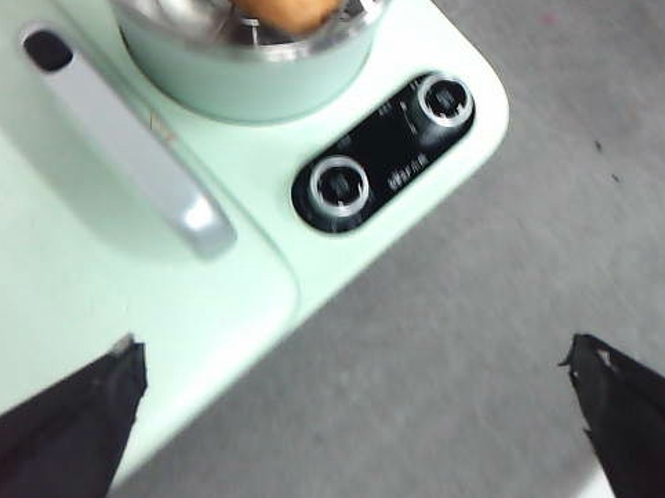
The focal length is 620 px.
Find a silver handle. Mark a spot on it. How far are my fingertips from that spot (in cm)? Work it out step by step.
Where the fingertips would meet: at (364, 357), depth ≈ 12.3 cm
Silver handle: at (95, 106), depth ≈ 28.5 cm
Ahead = object depth − fingertip depth = 28.5 − 12.3 = 16.2 cm
Right of the fingertips ≈ -12.0 cm
Down from the fingertips ≈ -7.5 cm
Straight-line distance = √(ahead² + right² + down²) = √(16.2² + (-12.0)² + (-7.5)²) = 21.5 cm
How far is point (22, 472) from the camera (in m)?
0.086
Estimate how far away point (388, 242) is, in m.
0.366
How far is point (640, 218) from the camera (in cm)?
45.7
